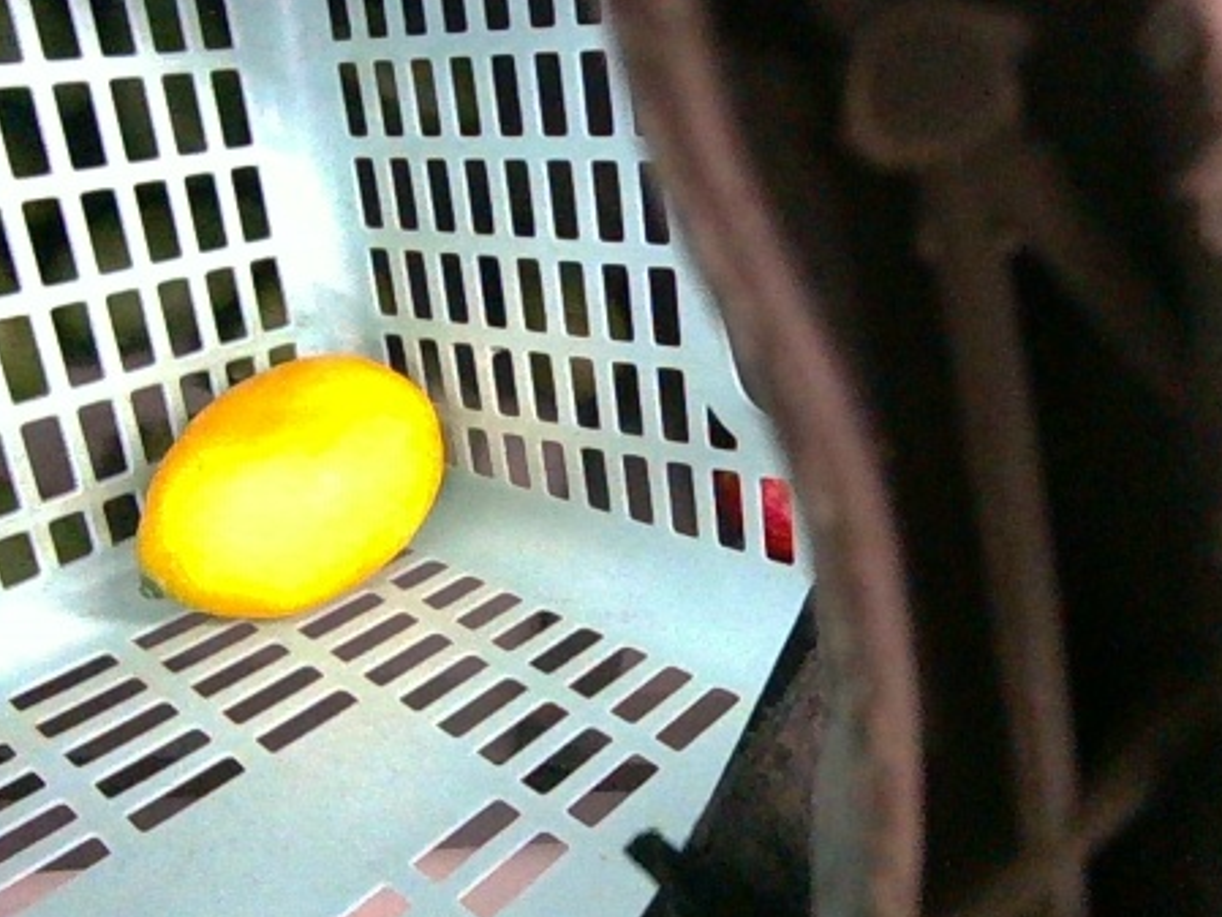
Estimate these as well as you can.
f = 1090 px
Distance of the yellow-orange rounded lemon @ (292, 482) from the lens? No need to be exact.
around 30 cm
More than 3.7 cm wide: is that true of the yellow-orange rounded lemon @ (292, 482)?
yes
